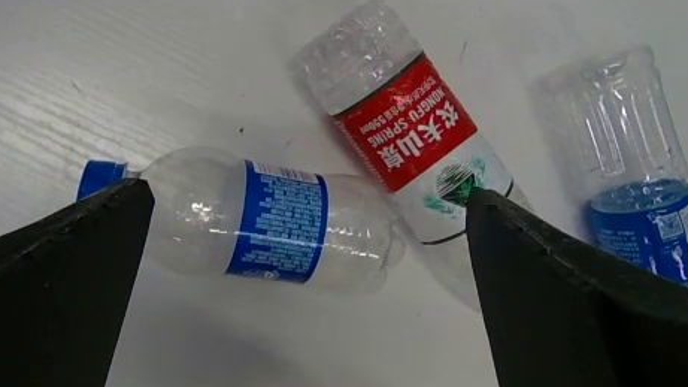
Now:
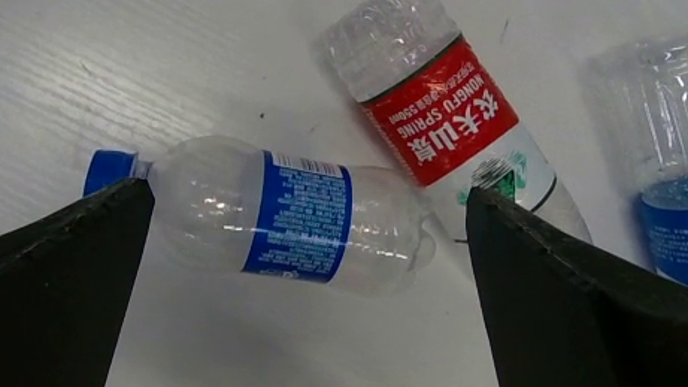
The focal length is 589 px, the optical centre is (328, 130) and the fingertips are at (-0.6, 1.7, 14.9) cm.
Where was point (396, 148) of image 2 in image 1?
[366, 157]
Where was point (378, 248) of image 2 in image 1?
[352, 249]
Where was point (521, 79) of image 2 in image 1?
[479, 95]
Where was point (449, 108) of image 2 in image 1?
[414, 118]
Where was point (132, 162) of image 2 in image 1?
[122, 170]
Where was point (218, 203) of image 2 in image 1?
[204, 208]
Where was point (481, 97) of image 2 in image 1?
[442, 108]
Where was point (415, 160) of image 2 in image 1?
[384, 167]
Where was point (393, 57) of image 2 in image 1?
[362, 72]
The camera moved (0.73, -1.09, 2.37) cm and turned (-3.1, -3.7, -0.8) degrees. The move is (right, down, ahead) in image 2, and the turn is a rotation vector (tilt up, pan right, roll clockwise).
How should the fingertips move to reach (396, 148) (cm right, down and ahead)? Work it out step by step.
Same point in image 1: (366, 157)
Lens distortion: small
Corrected for the turn = (366, 157) rotated by (3.1, 3.7, 0.8) degrees = (404, 126)
Shift in y = 126 - 148 = -22 px
Pixels from centre = 126 - 130 = -4 px
Depth = (focal length * move down - pixels from centre * move ahead) / shift = (589 * (-1.09) - (-4) * 2.37) / (-22) = (-642.01 - (-9.48)) / (-22) = -632.53 / (-22) = 28.8 cm
Right of the camera = (x - centre x) * depth / focal length = (396 - 328) * 28.8 / 589 = 3.3 cm
Down from the camera = (y - centre y) * depth / focal length = (148 - 130) * 28.8 / 589 = 0.9 cm
From the fingertips = (right, down, depth) - fingertips = (3.3, 0.9, 28.8) - (-0.6, 1.7, 14.9) = (3.9, -0.8, 13.9) cm
Between the fingers? no
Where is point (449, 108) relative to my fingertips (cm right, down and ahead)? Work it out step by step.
Same point in image 1: (414, 118)
Lens distortion: small
Corrected for the turn = (414, 118) rotated by (3.1, 3.7, 0.8) degrees = (454, 87)
Shift in y = 87 - 108 = -21 px
Pixels from centre = 87 - 130 = -43 px
Depth = (focal length * move down - pixels from centre * move ahead) / shift = (589 * (-1.09) - (-43) * 2.37) / (-21) = (-642.01 - (-101.91)) / (-21) = -540.1 / (-21) = 25.7 cm
Right of the camera = (x - centre x) * depth / focal length = (449 - 328) * 25.7 / 589 = 5.3 cm
Down from the camera = (y - centre y) * depth / focal length = (108 - 130) * 25.7 / 589 = -1.0 cm
From the fingertips = (right, down, depth) - fingertips = (5.3, -1.0, 25.7) - (-0.6, 1.7, 14.9) = (5.9, -2.7, 10.8) cm
Between the fingers? no
